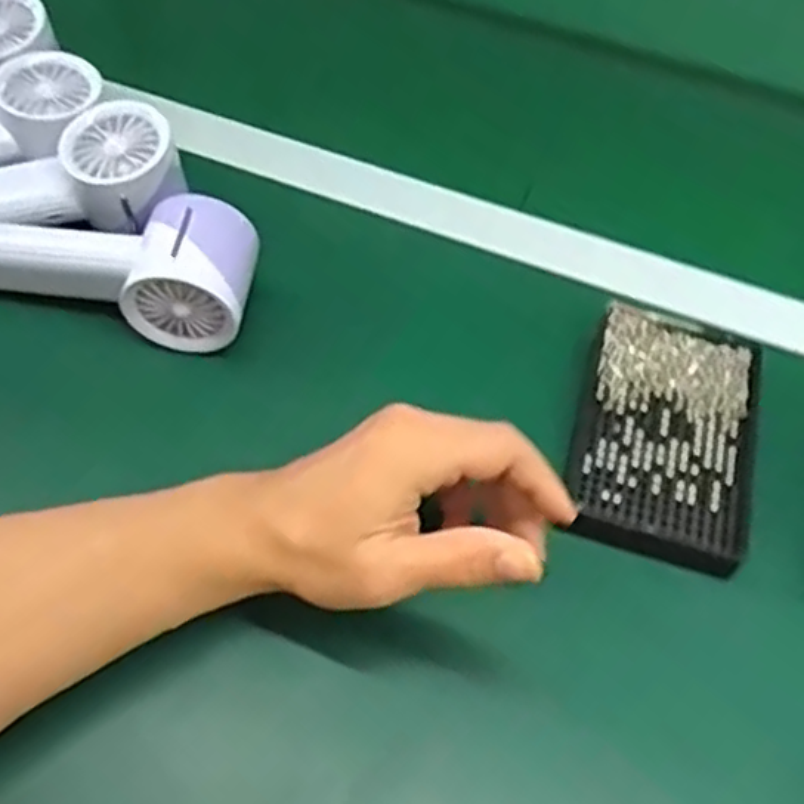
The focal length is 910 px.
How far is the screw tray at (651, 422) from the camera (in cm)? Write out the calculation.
Opposite edges: (702, 327), (641, 554)
Physical size ≈ 12.5 cm
Size in pixels = √((702 - 641)² + (554 - 327)²) = 235 px
Distance from the camera = focal length × physical size / size in pixels = 910 × 12.5 / 235 = 48.4 cm
